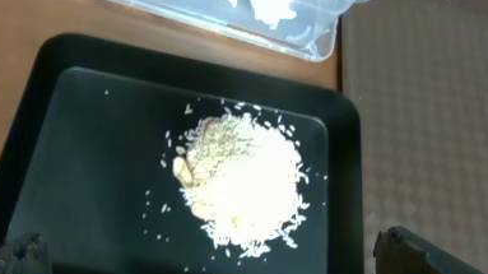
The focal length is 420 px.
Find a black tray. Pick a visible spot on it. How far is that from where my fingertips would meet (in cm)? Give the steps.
Where the fingertips would meet: pixel (205, 251), depth ≈ 9.5 cm
Black tray: pixel (111, 91), depth ≈ 36.0 cm
Forward = object depth - fingertip depth = 36.0 - 9.5 = 26.5 cm
Right of the fingertips ≈ -8.4 cm
Down from the fingertips ≈ -4.6 cm
Total distance = √(forward² + right² + down²) = √(26.5² + (-8.4)² + (-4.6)²) = 28.2 cm
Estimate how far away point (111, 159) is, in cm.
33.6
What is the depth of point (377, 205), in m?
0.365
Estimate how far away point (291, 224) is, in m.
0.344
